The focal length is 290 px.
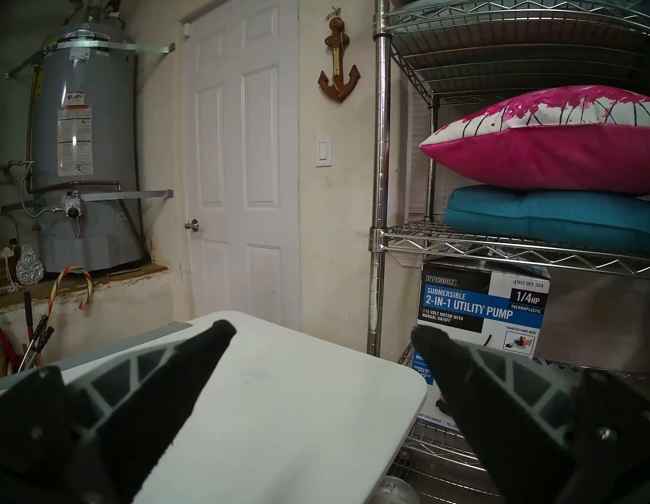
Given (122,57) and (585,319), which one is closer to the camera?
(585,319)

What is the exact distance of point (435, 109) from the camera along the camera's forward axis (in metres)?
0.80

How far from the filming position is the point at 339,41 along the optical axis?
0.95 m

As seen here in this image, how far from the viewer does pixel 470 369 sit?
7.6 centimetres

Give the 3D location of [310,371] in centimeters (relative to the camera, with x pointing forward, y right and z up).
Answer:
(41.6, -2.0, -17.7)

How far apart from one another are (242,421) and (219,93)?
1483 millimetres

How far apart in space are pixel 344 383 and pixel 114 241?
1.64 meters

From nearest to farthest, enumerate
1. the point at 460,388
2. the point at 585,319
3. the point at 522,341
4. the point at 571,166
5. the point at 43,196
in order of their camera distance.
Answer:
the point at 460,388 < the point at 571,166 < the point at 522,341 < the point at 585,319 < the point at 43,196

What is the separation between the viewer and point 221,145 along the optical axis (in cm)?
138.5

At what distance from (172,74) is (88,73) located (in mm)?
468

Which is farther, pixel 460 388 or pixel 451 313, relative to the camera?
pixel 451 313

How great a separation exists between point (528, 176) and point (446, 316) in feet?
0.87

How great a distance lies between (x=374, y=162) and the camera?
0.47 meters

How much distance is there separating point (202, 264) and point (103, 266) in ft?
1.74

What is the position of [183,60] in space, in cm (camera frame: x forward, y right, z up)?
(144.3, -78.4, 106.6)

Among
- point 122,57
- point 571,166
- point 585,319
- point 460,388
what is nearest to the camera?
point 460,388

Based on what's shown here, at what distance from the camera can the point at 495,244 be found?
1.284 ft

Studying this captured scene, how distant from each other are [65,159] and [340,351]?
5.578 feet

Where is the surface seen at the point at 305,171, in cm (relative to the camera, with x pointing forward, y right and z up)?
(114.4, -7.4, 32.4)

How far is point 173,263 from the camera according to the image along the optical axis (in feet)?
5.58

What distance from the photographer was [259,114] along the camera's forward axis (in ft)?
4.05

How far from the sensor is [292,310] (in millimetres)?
1299

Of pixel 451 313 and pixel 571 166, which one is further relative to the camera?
pixel 451 313
